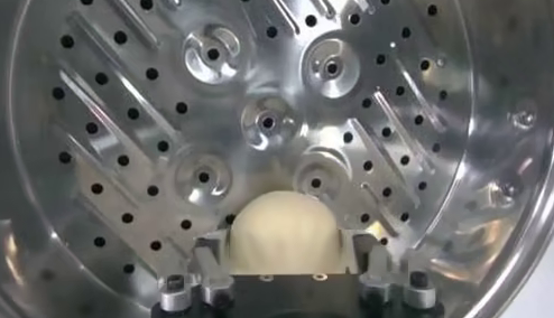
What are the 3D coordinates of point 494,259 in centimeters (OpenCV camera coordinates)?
(12.2, 5.6, 21.0)

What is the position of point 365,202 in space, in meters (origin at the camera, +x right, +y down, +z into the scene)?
(0.060, 0.029, 0.254)

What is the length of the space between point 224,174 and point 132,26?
3.85 inches

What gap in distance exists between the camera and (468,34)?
0.236 metres

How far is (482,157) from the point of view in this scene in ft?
0.795

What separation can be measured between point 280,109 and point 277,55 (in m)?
0.032

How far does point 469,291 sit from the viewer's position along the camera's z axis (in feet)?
0.695

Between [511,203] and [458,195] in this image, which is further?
[458,195]

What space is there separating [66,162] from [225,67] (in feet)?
0.342

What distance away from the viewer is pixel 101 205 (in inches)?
8.39

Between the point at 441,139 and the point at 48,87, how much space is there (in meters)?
0.243

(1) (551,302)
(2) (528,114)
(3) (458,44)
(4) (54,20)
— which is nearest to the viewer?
(4) (54,20)

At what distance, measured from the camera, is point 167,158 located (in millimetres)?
217

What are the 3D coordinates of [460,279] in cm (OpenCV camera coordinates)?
(11.1, 7.3, 22.7)

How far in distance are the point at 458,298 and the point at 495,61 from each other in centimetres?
14.5

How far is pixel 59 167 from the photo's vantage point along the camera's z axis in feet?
0.658

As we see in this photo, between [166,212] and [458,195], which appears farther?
[458,195]

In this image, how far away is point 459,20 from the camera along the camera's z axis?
0.234m

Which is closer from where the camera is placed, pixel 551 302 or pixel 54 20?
pixel 54 20

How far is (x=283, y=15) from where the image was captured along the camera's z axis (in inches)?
8.33

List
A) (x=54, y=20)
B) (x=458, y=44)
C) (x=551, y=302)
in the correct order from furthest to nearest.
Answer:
1. (x=551, y=302)
2. (x=458, y=44)
3. (x=54, y=20)

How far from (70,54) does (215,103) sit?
8.1cm

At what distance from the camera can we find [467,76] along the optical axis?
24.4 cm
